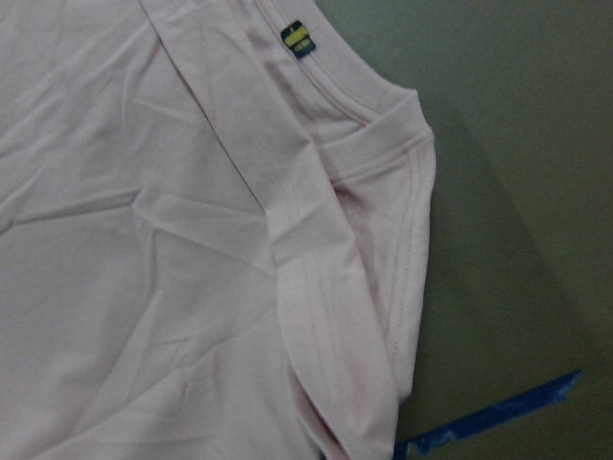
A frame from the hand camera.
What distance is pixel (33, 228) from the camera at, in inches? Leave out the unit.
9.2
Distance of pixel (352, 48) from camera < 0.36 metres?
yes
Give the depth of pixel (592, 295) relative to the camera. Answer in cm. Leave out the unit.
21.0
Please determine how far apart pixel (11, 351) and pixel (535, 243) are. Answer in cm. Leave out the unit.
27.2
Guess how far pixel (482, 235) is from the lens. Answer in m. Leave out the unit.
0.214
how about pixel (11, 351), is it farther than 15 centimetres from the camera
yes
